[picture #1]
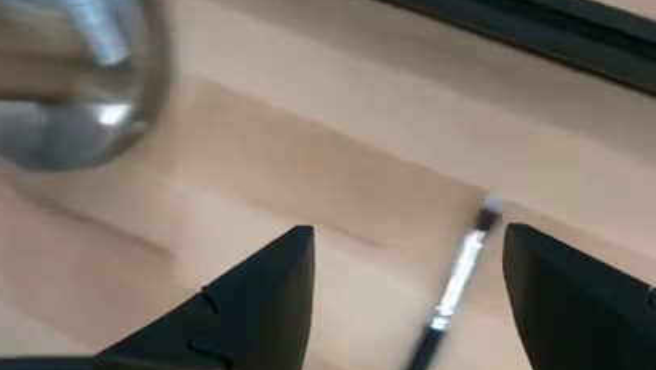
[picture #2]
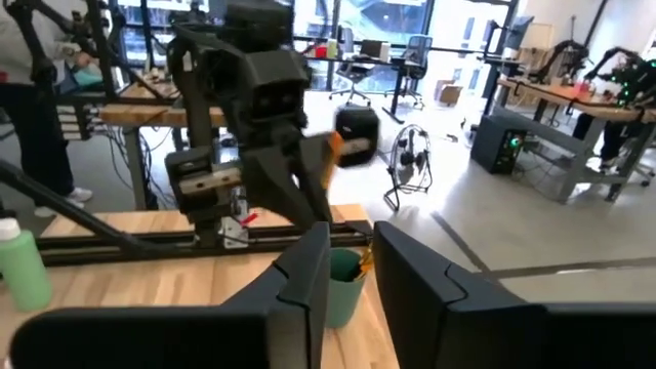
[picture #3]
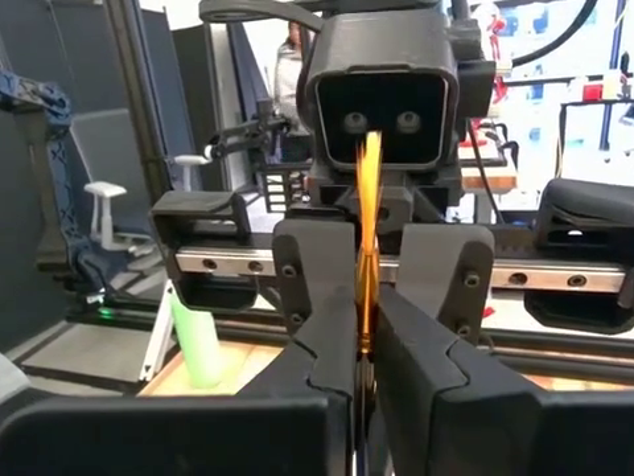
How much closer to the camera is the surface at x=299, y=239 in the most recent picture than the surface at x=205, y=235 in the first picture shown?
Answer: 84 millimetres
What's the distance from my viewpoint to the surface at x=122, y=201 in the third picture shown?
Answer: 2437 millimetres
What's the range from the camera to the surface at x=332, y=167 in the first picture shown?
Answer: 210 millimetres
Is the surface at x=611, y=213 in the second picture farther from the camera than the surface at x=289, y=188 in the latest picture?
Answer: Yes
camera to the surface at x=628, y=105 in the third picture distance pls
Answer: 3860 millimetres
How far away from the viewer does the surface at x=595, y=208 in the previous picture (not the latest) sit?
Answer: 2942 millimetres
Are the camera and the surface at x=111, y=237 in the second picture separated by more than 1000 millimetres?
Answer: No
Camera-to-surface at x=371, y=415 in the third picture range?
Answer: 107 millimetres
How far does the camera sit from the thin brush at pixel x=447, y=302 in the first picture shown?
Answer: 199 millimetres
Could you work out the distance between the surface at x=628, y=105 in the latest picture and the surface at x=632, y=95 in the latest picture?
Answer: 230 millimetres
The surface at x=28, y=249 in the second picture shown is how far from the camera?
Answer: 523 millimetres
